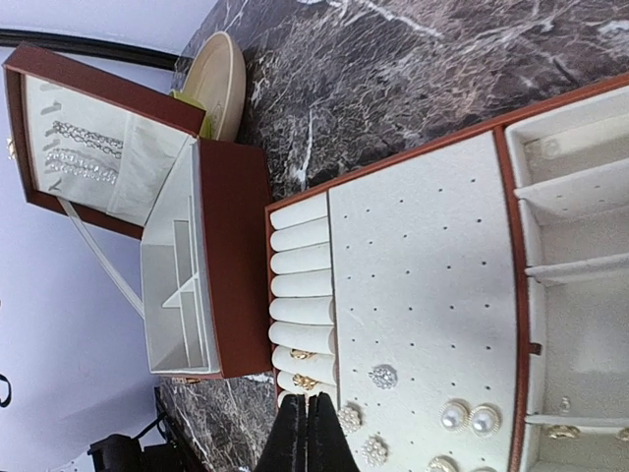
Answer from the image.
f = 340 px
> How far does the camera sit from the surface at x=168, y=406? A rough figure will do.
~54cm
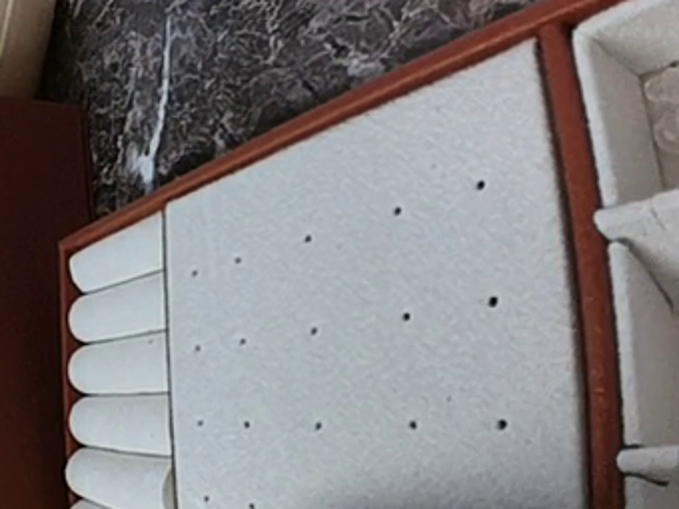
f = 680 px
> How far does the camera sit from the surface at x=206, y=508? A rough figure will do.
~12cm
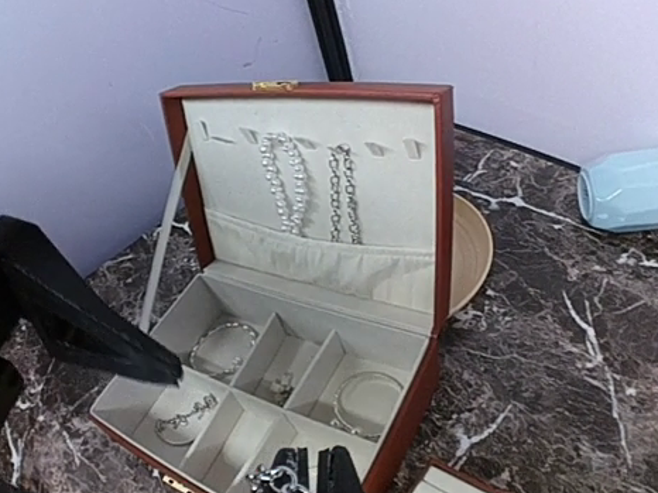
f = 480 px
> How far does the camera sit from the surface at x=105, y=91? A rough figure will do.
~55cm
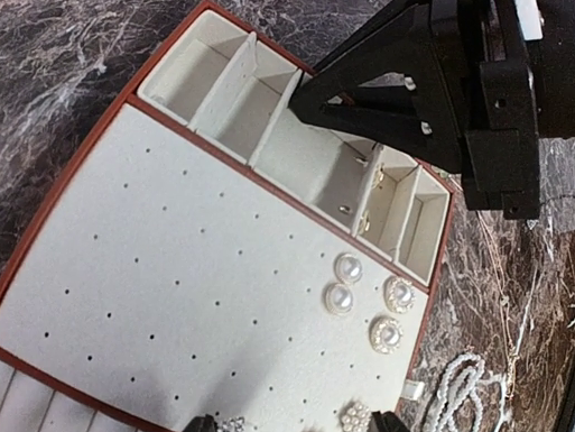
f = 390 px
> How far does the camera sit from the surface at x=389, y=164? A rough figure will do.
~18cm
